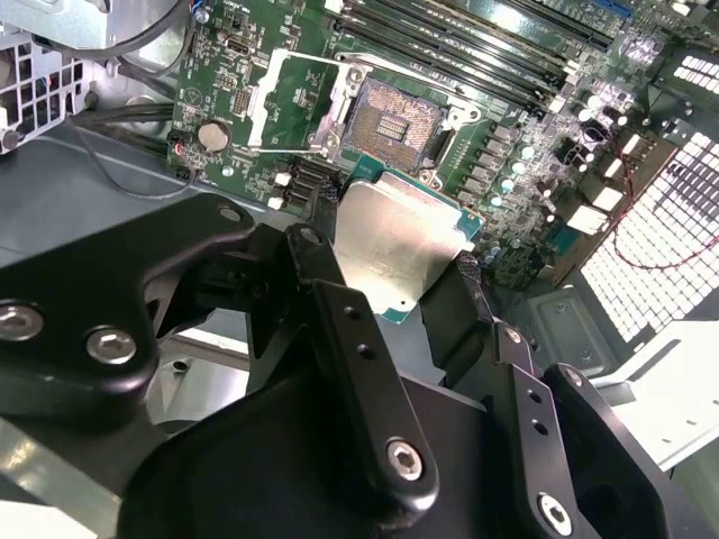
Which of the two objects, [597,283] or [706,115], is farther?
[597,283]

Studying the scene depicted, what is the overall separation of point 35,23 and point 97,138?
5.36 inches

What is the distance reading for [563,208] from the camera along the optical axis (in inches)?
12.75

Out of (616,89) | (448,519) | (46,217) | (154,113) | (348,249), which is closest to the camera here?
(448,519)

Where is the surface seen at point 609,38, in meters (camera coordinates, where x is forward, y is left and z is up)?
(0.259, -0.148, 0.135)

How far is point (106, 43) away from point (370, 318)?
0.203 metres

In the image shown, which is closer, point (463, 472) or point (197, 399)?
point (463, 472)

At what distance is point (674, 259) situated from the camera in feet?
0.825

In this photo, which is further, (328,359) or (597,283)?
(597,283)

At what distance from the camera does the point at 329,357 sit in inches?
3.01

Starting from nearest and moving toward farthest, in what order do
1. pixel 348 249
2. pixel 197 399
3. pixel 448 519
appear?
pixel 448 519 < pixel 348 249 < pixel 197 399

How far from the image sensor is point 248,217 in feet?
0.348

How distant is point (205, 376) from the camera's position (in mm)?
419

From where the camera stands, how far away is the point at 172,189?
0.317m

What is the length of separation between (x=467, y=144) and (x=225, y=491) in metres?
0.292

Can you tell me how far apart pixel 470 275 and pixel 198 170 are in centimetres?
25.1

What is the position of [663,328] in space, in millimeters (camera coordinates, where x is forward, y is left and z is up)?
(226, -157, -32)

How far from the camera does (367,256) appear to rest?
5.85 inches

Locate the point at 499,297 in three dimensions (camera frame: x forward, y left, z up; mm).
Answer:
(363, -116, -24)

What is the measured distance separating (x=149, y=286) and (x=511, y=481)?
69mm

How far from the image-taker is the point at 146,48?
11.52 inches

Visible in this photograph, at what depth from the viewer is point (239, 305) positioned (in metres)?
0.110

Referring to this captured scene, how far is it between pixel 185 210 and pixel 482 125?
25.3cm
